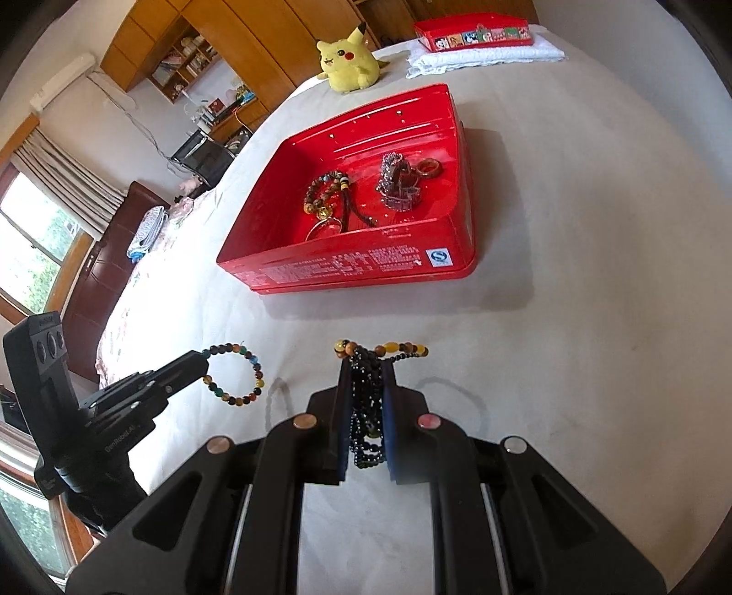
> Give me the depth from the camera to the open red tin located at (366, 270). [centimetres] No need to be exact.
22
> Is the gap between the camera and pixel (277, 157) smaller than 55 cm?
yep
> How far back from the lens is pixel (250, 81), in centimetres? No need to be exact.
164
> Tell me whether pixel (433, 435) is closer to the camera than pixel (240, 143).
yep
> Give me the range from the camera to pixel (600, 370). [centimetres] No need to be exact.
13
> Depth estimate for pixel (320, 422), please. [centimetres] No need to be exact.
8
